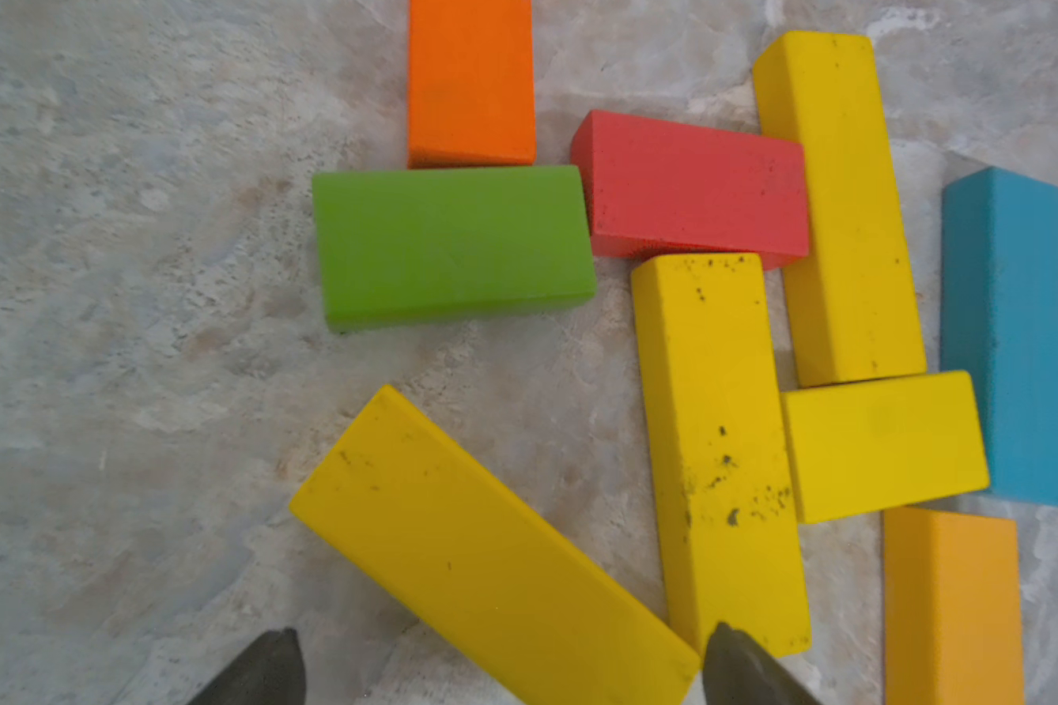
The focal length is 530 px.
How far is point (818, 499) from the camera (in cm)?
12.8
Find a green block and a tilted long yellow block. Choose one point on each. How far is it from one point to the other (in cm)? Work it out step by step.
Green block: pixel (455, 244), depth ≈ 11.2 cm
Tilted long yellow block: pixel (490, 582), depth ≈ 10.4 cm
Offset in the image plane ≈ 6.4 cm
Depth offset = 11.2 − 10.4 = 0.8 cm
Straight-line distance = √(offset in the image plane² + depth offset²) = √(6.4² + 0.8²) = 6.4 cm
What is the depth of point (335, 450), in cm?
10.3
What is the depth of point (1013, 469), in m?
0.144
